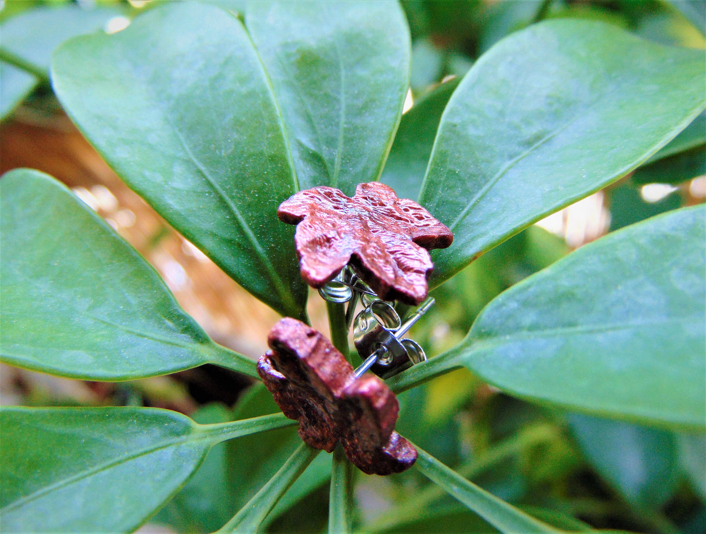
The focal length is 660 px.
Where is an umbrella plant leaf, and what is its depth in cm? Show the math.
Position in the image: (415, 142)
Endpoints: (395, 191), (450, 80)
Apparent span = √((450 - 395)² + (191 - 80)²) = 124 px
Real span ≈ 1.3 cm
Depth = focal length × real span / apparent span = 660 × 1.3 / 124 = 6.9 cm
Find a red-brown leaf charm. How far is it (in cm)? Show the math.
Position in the image: (366, 238)
Endpoints: (277, 213), (431, 258)
Apparent span = √((431 - 277)² + (258 - 213)²) = 160 px
Real span ≈ 1.1 cm
Depth = focal length × real span / apparent span = 660 × 1.1 / 160 = 4.5 cm
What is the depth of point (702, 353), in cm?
3.8
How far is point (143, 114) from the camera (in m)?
0.05
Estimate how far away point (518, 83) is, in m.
0.06
